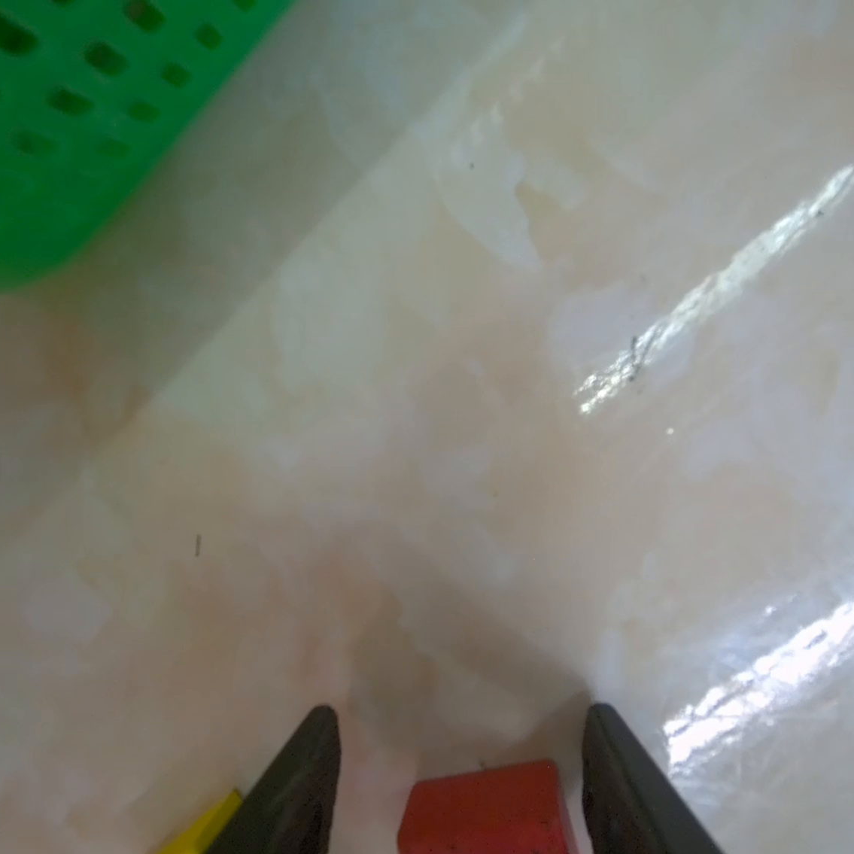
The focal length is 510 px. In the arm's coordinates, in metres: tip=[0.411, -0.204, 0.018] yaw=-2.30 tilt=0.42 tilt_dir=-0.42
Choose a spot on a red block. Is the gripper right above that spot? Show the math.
Red block: pixel (483, 828)
Going straight down, the gripper lands at: (470, 711)
Offset right in the picture ≈ 0.004 m
Offset up in the picture ≈ -0.012 m
Picture right, in the arm's axes = (cos(yaw), sin(yaw)) = (cos(-2.30), sin(-2.30)) = (-0.666, -0.746)
Picture up, in the arm's axes = (-sin(yaw), cos(yaw)) = (0.746, -0.666)
Move = offset right × picture right + offset up × picture up = 0.004 × (-0.666, -0.746) + (-0.012) × (0.746, -0.666) = (-0.012, 0.005) m
New position = tip + move = (0.411, -0.204) + (-0.012, 0.005) = (0.399, -0.199) m
Distance to move = √((-0.012)² + 0.005²) = 0.013 m
Lined up (within 0.02 m)? 0.013 < 0.02, so yes
